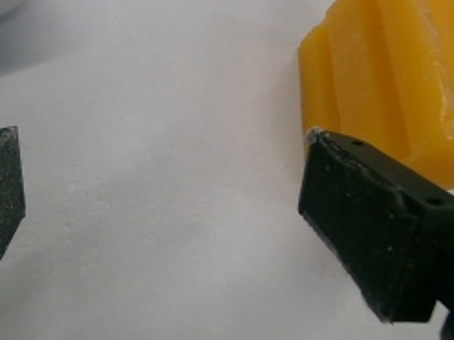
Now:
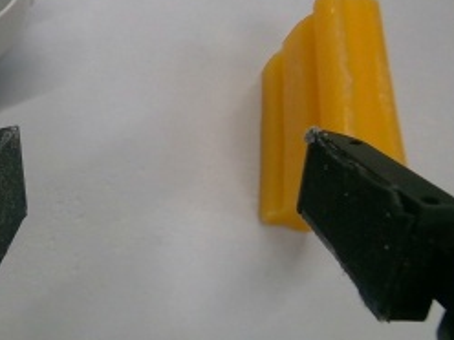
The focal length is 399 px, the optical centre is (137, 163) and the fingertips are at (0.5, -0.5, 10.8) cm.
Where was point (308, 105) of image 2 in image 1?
[373, 71]
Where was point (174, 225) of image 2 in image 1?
[211, 212]
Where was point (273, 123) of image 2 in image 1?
[319, 101]
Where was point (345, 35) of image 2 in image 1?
out of view
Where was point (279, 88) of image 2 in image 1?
[324, 61]
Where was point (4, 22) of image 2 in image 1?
out of view
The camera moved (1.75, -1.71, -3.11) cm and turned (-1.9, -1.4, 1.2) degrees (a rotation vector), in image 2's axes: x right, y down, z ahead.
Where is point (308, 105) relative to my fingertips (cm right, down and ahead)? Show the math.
Match in image 1: (373, 71)
Lens distortion: small
With the camera's turn undone = (373, 71) rotated by (1.9, 1.4, -1.2) degrees = (386, 50)
Disparity in x = 386 - 308 = 78 px
Pixels from centre = 386 - 137 = 249 px
Depth = (focal length * move right - pixels from centre * move ahead) / disparity = (399 * 1.75 - 249 * (-3.11)) / 78 = (698.25 - (-774.39)) / 78 = 1472.64 / 78 = 18.9 cm
Right of the camera = (x - centre x) * depth / focal length = (308 - 137) * 18.9 / 399 = 8.1 cm
Down from the camera = (y - centre y) * depth / focal length = (105 - 163) * 18.9 / 399 = -2.7 cm
Offset = (right, down, depth) - fingertips = (8.1, -2.7, 18.9) - (0.5, -0.5, 10.8) = (7.6, -2.2, 8.1) cm
Is that point where the fingertips would close? no
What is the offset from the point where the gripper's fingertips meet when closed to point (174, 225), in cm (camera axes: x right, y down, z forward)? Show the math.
Match in image 1: (211, 212)
Lens distortion: small
With the camera's turn undone = (211, 212) rotated by (1.9, 1.4, -1.2) degrees = (222, 197)
Disparity in x = 222 - 174 = 48 px
Pixels from centre = 222 - 137 = 85 px
Depth = (focal length * move right - pixels from centre * move ahead) / disparity = (399 * 1.75 - 85 * (-3.11)) / 48 = (698.25 - (-264.35)) / 48 = 962.6 / 48 = 20.1 cm
Right of the camera = (x - centre x) * depth / focal length = (174 - 137) * 20.1 / 399 = 1.9 cm
Down from the camera = (y - centre y) * depth / focal length = (225 - 163) * 20.1 / 399 = 3.1 cm
Offset = (right, down, depth) - fingertips = (1.9, 3.1, 20.1) - (0.5, -0.5, 10.8) = (1.4, 3.6, 9.3) cm
Is that point where the fingertips would close? no
